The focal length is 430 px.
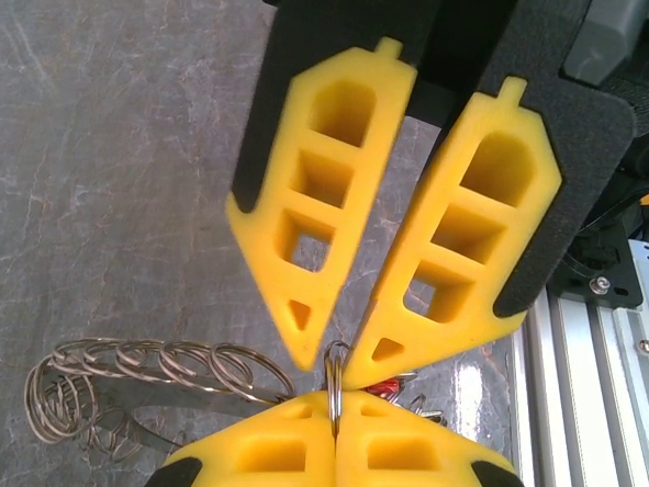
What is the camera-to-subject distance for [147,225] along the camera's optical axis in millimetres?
322

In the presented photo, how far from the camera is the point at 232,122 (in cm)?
39.6

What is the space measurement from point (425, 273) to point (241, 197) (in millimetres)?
39

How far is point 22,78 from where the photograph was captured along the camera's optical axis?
0.402 meters

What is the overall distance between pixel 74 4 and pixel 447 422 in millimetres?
558

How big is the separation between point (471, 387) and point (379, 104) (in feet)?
0.804

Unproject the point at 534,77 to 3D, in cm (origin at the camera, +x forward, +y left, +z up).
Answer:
(7.0, -3.4, 2.7)

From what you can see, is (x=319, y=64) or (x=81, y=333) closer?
(x=319, y=64)

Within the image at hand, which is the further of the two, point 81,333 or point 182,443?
point 81,333

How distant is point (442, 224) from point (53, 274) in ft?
0.964

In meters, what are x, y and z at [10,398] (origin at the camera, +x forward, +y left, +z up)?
(0.245, 0.179, -0.089)

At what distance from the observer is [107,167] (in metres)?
0.351

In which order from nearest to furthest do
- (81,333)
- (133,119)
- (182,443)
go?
(182,443)
(81,333)
(133,119)

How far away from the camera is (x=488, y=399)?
27.0 cm

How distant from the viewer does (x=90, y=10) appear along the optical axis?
0.478 meters

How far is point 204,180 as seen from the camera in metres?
0.352

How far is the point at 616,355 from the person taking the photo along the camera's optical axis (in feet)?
0.971

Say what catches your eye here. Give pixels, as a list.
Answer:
- keyring (336, 374)
